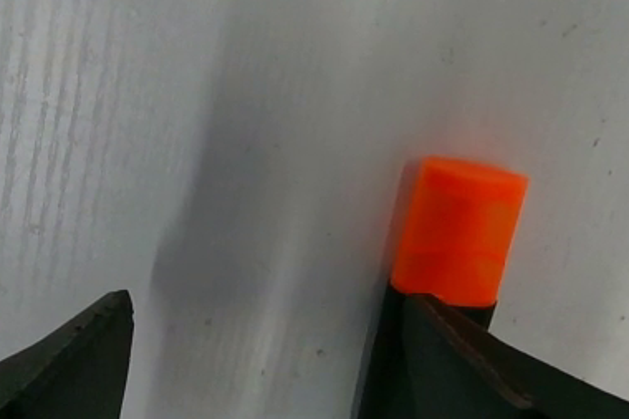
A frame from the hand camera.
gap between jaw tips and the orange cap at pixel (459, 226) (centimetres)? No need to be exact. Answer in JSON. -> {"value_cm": 5}
